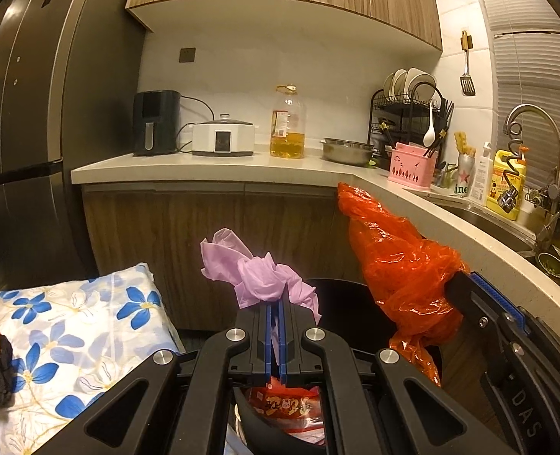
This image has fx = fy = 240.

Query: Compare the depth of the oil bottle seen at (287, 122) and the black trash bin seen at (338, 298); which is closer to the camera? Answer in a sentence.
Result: Weighing the oil bottle seen at (287, 122) against the black trash bin seen at (338, 298) for camera distance, the nearer is the black trash bin.
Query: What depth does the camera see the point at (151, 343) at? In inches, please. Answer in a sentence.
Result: The picture puts the point at (151, 343) at a depth of 10.1 inches.
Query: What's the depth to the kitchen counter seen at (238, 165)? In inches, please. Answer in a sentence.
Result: The camera's distance to the kitchen counter seen at (238, 165) comes out to 26.7 inches.
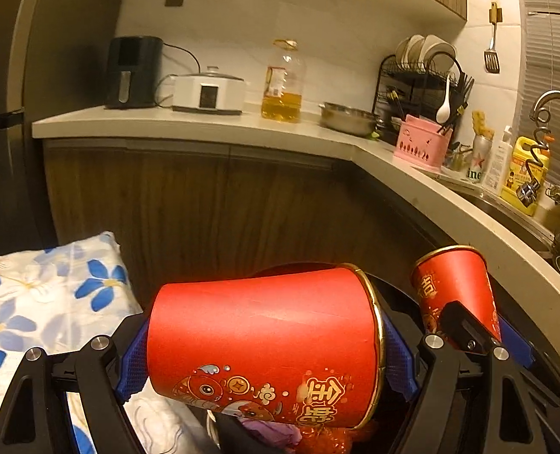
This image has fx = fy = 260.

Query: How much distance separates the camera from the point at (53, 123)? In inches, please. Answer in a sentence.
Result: Measured from the camera, the point at (53, 123) is 19.7 inches away.
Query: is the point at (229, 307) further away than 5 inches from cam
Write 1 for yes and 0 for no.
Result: 0
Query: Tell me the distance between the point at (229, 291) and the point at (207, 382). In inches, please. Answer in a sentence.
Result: The real-world distance between the point at (229, 291) and the point at (207, 382) is approximately 1.4 inches.
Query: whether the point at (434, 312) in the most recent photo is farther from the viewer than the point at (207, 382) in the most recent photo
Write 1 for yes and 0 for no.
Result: 1
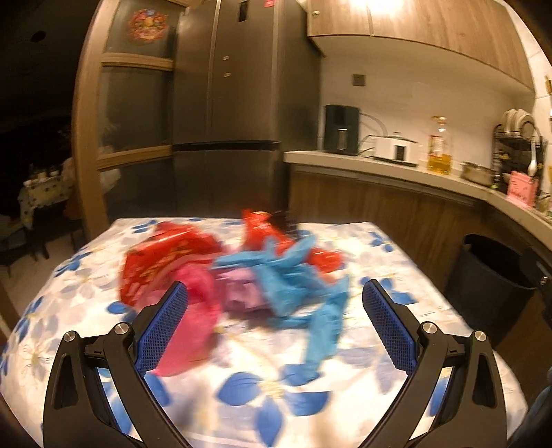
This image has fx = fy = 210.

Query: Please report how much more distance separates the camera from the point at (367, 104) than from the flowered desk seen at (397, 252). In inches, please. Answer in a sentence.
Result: The camera's distance to the point at (367, 104) is greater than its distance to the flowered desk seen at (397, 252) by 28.1 inches.
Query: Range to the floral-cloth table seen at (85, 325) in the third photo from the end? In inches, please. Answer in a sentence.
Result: Looking through the camera, the floral-cloth table seen at (85, 325) in the third photo from the end is about 9.6 inches away.
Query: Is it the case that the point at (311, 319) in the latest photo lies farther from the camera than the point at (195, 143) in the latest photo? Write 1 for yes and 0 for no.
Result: 0
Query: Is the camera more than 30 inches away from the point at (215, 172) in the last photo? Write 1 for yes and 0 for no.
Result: 1
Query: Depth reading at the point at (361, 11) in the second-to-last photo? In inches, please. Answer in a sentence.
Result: In camera coordinates, the point at (361, 11) in the second-to-last photo has a depth of 36.8 inches.
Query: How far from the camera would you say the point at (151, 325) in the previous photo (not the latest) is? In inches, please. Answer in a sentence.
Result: The camera's distance to the point at (151, 325) in the previous photo (not the latest) comes out to 3.3 inches.
